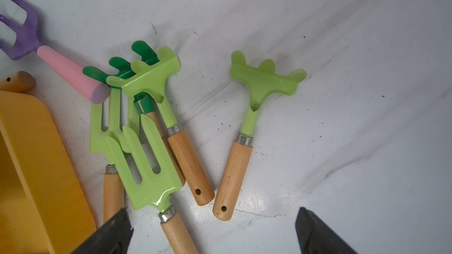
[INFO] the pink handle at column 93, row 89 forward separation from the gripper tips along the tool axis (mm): 137
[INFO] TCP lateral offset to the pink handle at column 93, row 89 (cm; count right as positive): -14.1
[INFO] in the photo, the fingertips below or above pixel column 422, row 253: above
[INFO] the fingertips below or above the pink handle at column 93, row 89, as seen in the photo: below
